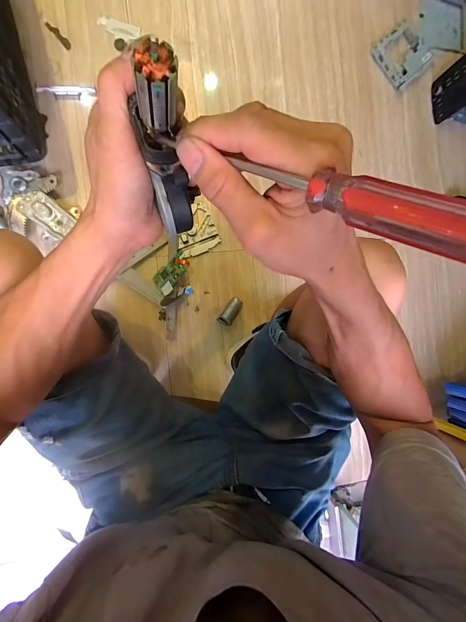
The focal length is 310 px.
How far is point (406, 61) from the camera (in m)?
0.839
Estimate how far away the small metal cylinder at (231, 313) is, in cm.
78.3
